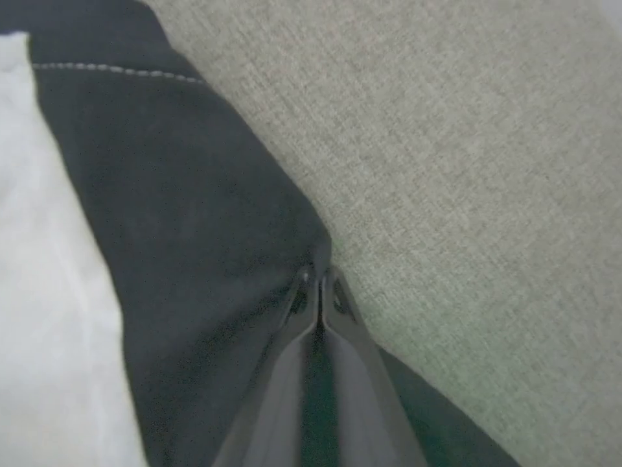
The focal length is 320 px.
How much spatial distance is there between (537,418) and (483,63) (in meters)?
0.124

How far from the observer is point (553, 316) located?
0.351 ft

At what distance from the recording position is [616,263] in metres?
0.111

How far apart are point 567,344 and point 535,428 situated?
3.1 centimetres

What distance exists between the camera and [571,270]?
0.109 m

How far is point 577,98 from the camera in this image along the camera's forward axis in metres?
0.111

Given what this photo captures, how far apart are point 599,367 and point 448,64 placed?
0.397 ft

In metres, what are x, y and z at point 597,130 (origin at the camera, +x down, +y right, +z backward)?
(-0.039, 0.107, -0.112)

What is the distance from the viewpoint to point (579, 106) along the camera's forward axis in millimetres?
111

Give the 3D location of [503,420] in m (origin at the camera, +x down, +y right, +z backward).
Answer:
(0.062, 0.064, -0.102)

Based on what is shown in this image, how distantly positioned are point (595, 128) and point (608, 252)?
4.7 centimetres

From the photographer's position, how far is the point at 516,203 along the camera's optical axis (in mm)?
108

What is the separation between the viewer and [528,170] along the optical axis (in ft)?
0.355

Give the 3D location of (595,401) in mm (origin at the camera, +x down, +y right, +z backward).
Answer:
(61, 103, -108)

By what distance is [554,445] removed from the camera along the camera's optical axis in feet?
0.345

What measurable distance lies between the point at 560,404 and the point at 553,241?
0.057 m

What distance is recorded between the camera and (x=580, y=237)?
110 millimetres
